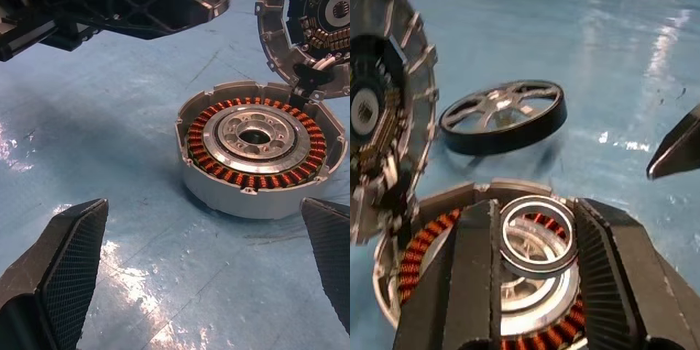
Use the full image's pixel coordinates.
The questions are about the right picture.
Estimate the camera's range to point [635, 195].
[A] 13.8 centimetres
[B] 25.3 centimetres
[B] 25.3 centimetres
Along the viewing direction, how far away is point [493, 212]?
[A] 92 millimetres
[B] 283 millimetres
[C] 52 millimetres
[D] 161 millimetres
[A] 92 millimetres
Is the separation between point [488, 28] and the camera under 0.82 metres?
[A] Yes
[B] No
[A] Yes
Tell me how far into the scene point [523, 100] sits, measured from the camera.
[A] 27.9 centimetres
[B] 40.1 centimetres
[A] 27.9 centimetres
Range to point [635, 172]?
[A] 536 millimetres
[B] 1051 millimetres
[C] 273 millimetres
[C] 273 millimetres
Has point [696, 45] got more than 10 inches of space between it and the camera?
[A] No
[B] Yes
[B] Yes
